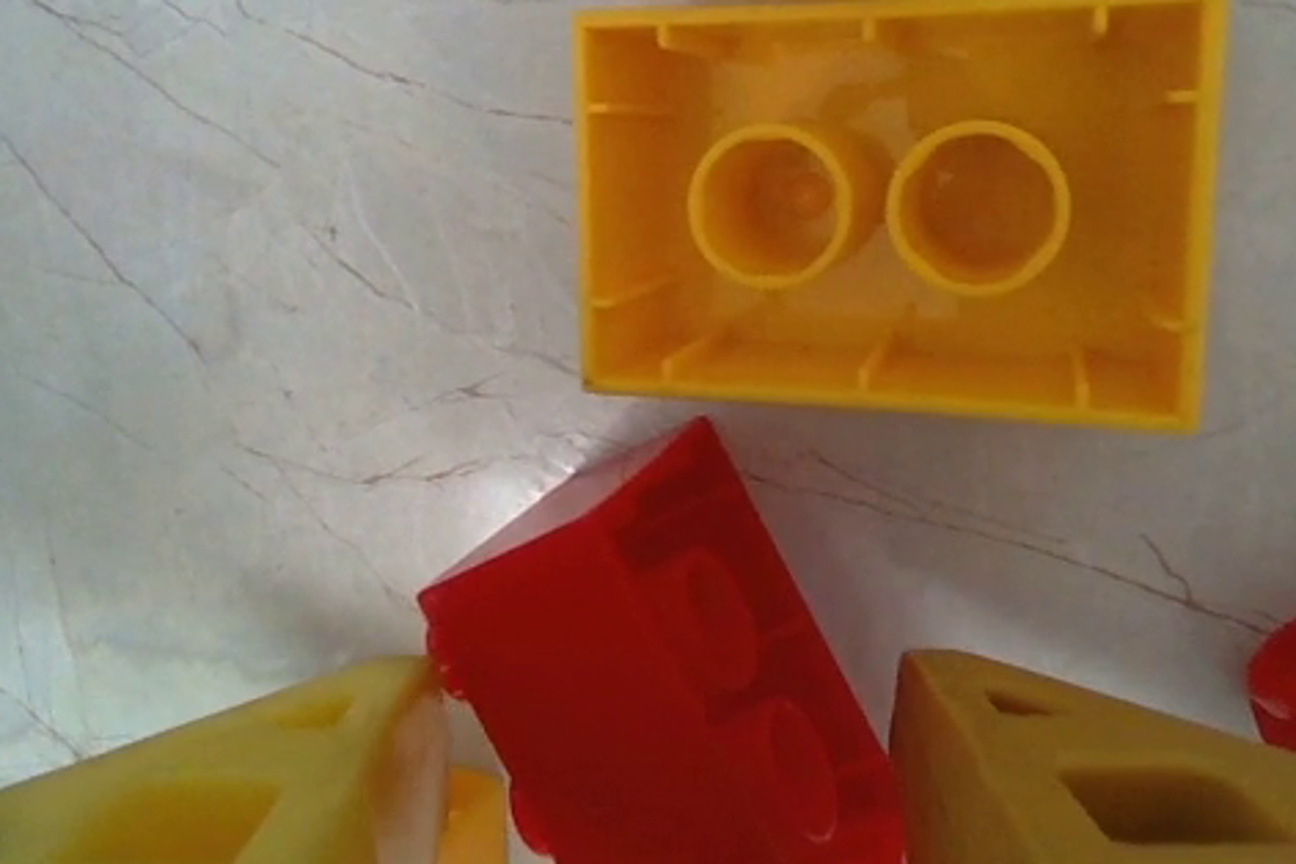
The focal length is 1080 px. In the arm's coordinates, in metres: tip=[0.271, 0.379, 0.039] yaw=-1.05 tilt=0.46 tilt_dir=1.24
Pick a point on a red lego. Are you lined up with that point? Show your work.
Red lego: at (675, 703)
Going straight down, the gripper lands at: (664, 714)
Offset right in the image ~ 0.003 m
Offset up in the image ~ 0.005 m
Image right, in the arm's axes = (cos(yaw), sin(yaw)) = (cos(-1.05), sin(-1.05)) = (0.498, -0.867)
Image up, in the arm's axes = (-sin(yaw), cos(yaw)) = (0.867, 0.498)
Move = offset right * image right + offset up * image up = 0.003 * (0.498, -0.867) + 0.005 * (0.867, 0.498) = (0.006, 0.000) m
Target = tip + move = (0.271, 0.379) + (0.006, 0.000) = (0.277, 0.379) m
Distance to move = sqrt(0.006**2 + 0.000**2) = 0.006 m
Lined up (within 0.02 m)? 0.006 < 0.02, so yes
